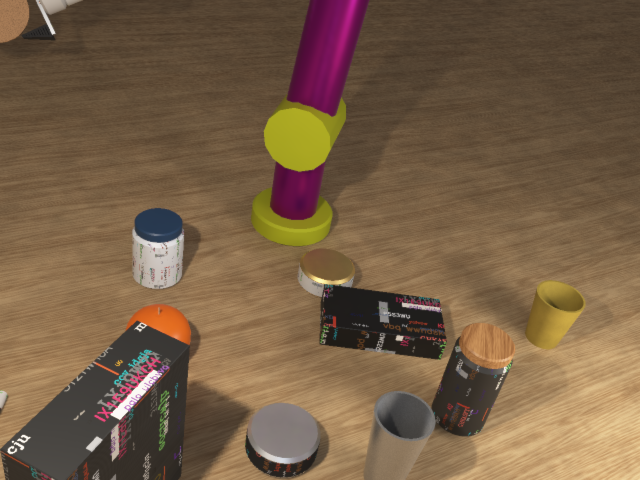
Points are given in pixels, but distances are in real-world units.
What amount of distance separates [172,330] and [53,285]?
0.772 ft

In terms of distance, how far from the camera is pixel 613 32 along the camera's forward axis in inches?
93.85

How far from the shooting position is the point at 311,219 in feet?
3.765

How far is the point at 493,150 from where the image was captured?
1.530 m

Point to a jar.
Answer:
(157, 248)

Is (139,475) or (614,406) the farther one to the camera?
(614,406)

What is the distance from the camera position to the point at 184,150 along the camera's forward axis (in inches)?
52.17

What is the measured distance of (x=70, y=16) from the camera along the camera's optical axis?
1753 mm

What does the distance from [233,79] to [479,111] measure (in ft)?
1.938

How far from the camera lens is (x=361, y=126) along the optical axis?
1.522 metres

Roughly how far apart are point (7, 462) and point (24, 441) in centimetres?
2.0

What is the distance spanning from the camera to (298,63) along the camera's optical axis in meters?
1.001

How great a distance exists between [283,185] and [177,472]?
1.628ft

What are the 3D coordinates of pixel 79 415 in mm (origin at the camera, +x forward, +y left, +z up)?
(570, 196, -143)

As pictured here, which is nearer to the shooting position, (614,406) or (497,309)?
(614,406)

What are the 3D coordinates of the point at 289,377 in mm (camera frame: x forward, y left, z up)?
(913, 40, -179)

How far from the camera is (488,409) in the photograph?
33.57 inches
